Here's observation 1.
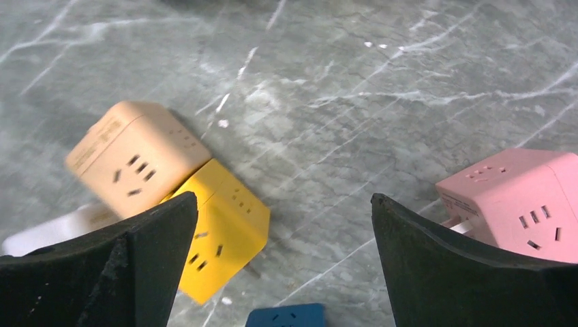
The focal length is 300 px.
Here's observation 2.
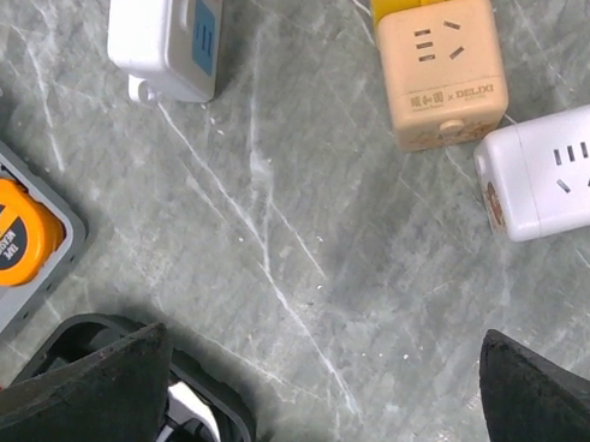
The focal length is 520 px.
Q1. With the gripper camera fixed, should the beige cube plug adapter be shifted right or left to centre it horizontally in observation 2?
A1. left

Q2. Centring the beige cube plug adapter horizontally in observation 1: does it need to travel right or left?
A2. right

